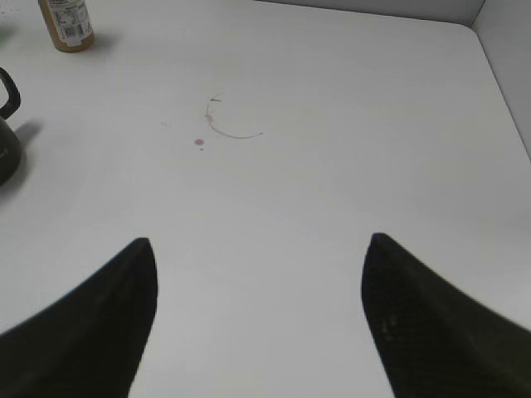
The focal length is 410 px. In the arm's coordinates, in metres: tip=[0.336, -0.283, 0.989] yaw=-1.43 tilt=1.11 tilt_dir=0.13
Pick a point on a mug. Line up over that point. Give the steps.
Mug: at (10, 145)
Spot straight below the gripper: below the image
Gap right in the image: about -0.225 m
Gap up in the image: about 0.213 m
Image right, in the arm's axes = (cos(yaw), sin(yaw)) = (cos(-1.43), sin(-1.43)) = (0.140, -0.990)
Image up, in the arm's axes = (-sin(yaw), cos(yaw)) = (0.990, 0.140)
Move = gap right * image right + gap up * image up = -0.225 * (0.140, -0.990) + 0.213 * (0.990, 0.140) = (0.179, 0.253) m
New position = tip + move = (0.336, -0.283) + (0.179, 0.253) = (0.515, -0.030) m
Length of the move = sqrt(0.179^2 + 0.253^2) = 0.310 m
Lined up already (within 0.02 m)? 0.310 >= 0.02, so no
